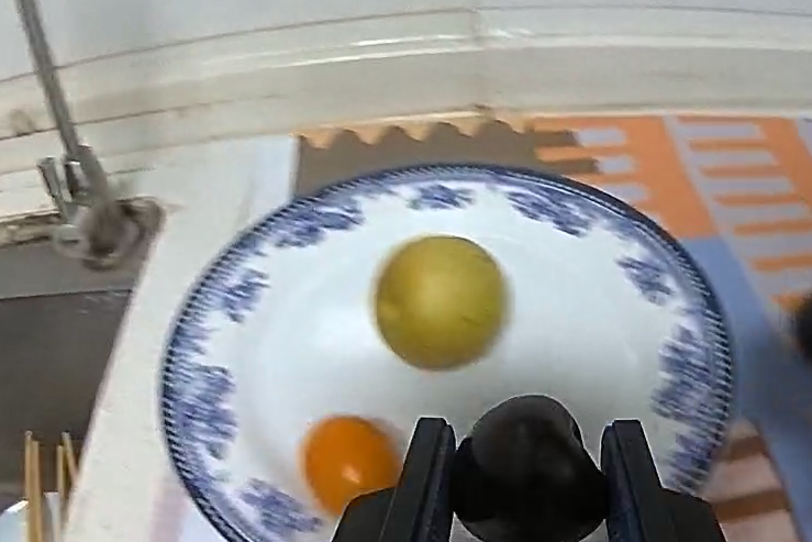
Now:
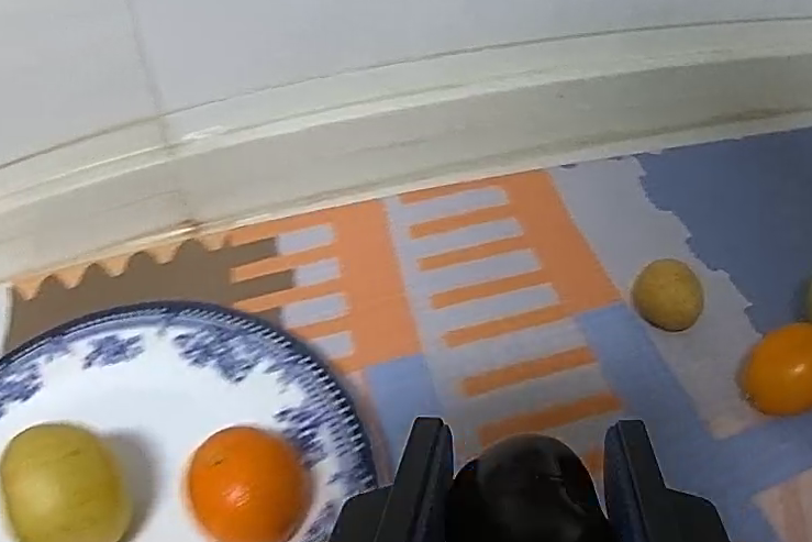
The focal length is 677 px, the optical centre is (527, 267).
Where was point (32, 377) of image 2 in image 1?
[352, 211]
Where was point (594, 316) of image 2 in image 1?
out of view
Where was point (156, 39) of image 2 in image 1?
out of view
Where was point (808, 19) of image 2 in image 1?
out of view
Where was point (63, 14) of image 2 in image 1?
out of view
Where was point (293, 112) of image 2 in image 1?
[591, 31]
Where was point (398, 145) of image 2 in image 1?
[672, 76]
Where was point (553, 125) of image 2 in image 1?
[791, 85]
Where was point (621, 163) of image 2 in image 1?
out of view
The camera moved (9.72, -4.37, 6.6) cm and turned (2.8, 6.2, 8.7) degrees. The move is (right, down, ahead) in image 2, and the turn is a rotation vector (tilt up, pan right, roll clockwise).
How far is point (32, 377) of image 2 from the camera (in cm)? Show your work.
In image 1: (352, 211)
Lens distortion: too large to triangulate
Estimated depth ≈ 23.2 cm
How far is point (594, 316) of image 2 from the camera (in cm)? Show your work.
In image 1: out of view, so can't triangulate
Estimated depth ≈ 27.4 cm
